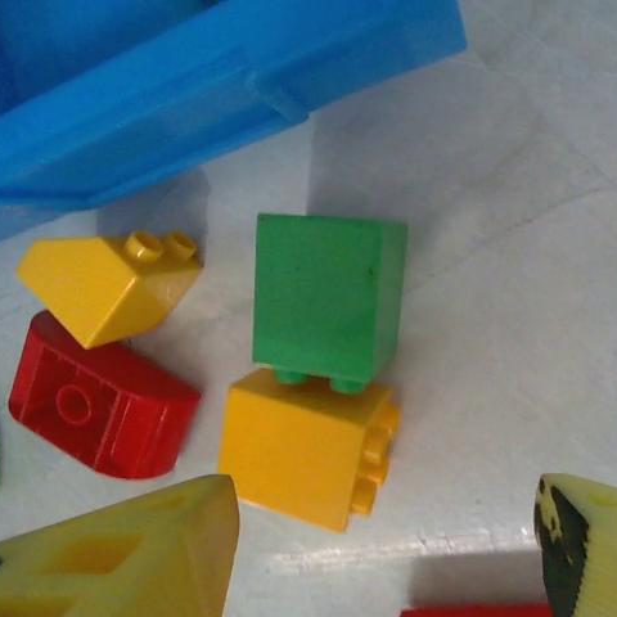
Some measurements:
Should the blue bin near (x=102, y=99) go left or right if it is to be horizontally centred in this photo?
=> right
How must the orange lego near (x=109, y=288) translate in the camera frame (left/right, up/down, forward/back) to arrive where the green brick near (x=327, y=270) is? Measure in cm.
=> right 6.1 centimeters, up 0.4 centimeters and back 1.6 centimeters
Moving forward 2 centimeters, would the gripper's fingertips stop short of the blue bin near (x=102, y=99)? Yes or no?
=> yes
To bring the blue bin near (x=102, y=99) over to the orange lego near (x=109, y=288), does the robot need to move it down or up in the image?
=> down
